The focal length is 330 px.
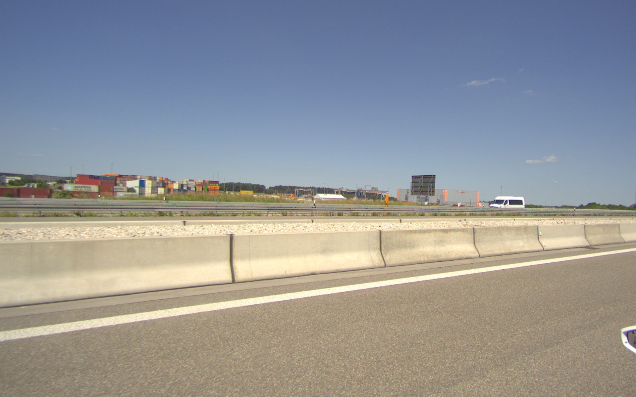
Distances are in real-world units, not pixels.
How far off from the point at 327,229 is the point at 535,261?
5.44 m

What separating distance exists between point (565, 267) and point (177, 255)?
8473mm

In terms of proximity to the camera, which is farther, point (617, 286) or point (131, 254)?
point (617, 286)

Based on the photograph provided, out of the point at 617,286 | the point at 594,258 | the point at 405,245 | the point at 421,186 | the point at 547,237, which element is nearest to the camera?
the point at 617,286

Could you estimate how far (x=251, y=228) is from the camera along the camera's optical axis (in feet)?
23.5

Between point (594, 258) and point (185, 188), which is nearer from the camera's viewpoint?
point (594, 258)

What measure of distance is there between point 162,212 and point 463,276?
2170 centimetres

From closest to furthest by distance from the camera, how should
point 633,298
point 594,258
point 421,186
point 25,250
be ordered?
1. point 25,250
2. point 633,298
3. point 594,258
4. point 421,186

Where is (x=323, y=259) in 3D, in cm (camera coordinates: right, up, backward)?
(6, -117, -675)

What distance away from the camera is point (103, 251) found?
4.92 m

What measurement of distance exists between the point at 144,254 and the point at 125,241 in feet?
1.12

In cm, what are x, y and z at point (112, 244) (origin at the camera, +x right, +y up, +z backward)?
(-316, -64, -495)

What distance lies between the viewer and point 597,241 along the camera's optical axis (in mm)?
13352

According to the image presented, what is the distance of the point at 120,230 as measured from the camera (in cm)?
596

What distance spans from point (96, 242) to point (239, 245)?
217cm

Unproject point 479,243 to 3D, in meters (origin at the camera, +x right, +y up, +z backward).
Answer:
(4.65, -1.22, -9.56)

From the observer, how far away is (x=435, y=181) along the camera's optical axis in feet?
176

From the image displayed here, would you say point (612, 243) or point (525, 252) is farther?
point (612, 243)

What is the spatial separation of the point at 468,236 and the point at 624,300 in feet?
13.9

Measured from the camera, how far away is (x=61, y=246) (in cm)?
465

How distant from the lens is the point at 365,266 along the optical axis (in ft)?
23.7

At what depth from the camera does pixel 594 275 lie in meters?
6.84

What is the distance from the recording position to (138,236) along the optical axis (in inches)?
203
